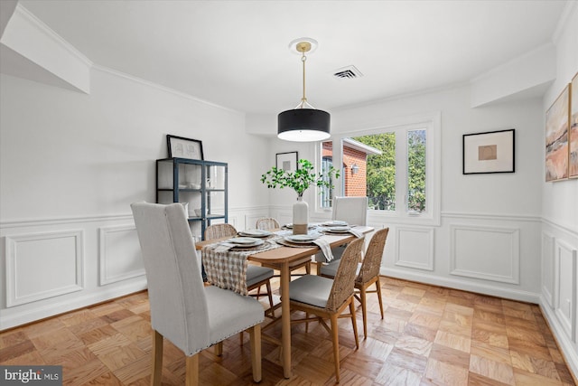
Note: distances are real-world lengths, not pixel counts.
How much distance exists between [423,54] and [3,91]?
3.73 m

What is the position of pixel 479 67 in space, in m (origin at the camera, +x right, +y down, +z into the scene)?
(1.96, -1.30, 2.88)

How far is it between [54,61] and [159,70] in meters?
0.88

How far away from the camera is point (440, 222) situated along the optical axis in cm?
348

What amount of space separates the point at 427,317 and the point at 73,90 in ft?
13.3

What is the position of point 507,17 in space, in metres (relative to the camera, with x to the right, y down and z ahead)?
(1.61, -1.29, 2.06)

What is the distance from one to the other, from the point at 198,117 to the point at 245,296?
2.97 meters

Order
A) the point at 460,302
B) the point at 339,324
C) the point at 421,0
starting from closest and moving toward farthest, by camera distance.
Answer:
1. the point at 421,0
2. the point at 339,324
3. the point at 460,302

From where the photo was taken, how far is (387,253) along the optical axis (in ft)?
12.7

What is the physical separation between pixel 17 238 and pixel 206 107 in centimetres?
259

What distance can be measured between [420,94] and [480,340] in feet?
9.20

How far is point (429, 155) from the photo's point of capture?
3590mm

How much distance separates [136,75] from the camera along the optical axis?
3.13 meters

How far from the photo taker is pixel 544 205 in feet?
9.20

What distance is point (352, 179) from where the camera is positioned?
4293 mm

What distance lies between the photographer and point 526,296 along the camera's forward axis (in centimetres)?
298

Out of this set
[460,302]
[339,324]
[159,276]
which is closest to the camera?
[159,276]

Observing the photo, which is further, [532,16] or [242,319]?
[532,16]

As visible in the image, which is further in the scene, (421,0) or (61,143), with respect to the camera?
(61,143)

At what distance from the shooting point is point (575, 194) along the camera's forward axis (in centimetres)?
189

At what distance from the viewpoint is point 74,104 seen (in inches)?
109

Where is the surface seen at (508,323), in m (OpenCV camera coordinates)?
(2.00, 1.18, 2.54)

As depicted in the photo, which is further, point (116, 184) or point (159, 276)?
point (116, 184)
